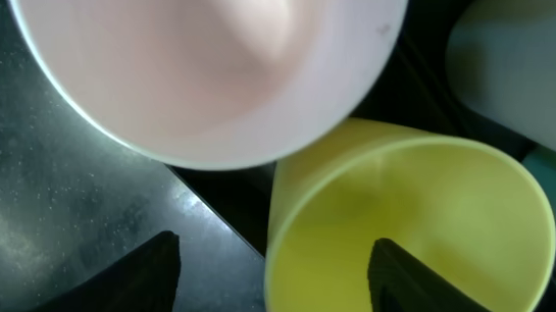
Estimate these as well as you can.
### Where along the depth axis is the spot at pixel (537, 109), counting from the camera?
It's about 10.4 centimeters away.

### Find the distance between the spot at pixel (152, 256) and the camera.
7.7 centimeters, roughly.

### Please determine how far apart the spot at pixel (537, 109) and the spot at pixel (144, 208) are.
It's about 16.6 centimeters.

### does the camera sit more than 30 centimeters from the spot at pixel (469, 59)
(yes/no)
No.

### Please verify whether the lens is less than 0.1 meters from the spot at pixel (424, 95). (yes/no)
No.

